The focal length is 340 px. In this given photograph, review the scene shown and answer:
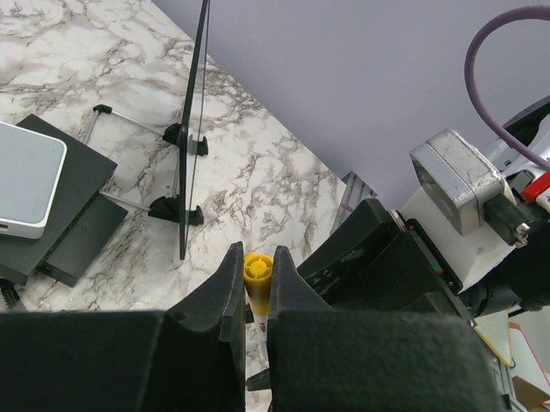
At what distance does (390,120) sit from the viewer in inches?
29.13

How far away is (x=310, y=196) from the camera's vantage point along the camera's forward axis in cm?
69.2

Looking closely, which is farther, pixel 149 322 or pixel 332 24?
pixel 332 24

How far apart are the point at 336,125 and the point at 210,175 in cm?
36.8

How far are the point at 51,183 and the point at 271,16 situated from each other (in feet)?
1.882

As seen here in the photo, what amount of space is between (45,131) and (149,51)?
0.339 meters

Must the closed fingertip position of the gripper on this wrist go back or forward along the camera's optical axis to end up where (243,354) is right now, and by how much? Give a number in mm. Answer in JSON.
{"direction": "back", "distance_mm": 59}

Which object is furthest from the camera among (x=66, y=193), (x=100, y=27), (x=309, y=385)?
(x=100, y=27)

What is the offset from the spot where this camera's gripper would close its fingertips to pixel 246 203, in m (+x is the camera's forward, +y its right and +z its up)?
(0.414, -0.046, 0.030)

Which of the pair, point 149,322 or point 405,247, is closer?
point 149,322

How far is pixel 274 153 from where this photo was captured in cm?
69.3

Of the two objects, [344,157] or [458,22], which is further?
[344,157]

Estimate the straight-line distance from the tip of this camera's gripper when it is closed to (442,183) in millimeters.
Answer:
88

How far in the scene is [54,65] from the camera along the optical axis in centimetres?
47.2

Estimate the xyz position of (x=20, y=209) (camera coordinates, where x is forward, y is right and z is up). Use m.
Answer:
(0.281, -0.218, 0.000)

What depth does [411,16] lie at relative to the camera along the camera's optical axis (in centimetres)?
61.9

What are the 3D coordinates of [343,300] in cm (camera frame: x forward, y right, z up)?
(23.1, 4.5, -6.2)

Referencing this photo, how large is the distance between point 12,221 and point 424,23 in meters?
0.697

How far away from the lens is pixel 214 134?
60.7cm

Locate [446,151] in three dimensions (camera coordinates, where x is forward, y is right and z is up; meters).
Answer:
(0.159, 0.080, 0.028)

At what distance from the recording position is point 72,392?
29 mm

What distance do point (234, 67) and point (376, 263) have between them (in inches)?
27.33

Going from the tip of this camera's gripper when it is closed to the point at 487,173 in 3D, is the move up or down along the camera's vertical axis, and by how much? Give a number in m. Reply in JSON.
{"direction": "up", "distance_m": 0.035}

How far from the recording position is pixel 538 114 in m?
0.418

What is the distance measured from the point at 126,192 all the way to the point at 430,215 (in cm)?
37.5

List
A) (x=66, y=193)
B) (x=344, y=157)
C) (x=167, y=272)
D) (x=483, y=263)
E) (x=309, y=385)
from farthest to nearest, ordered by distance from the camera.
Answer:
(x=344, y=157)
(x=167, y=272)
(x=66, y=193)
(x=483, y=263)
(x=309, y=385)

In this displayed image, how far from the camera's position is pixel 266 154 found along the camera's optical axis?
2.216 ft
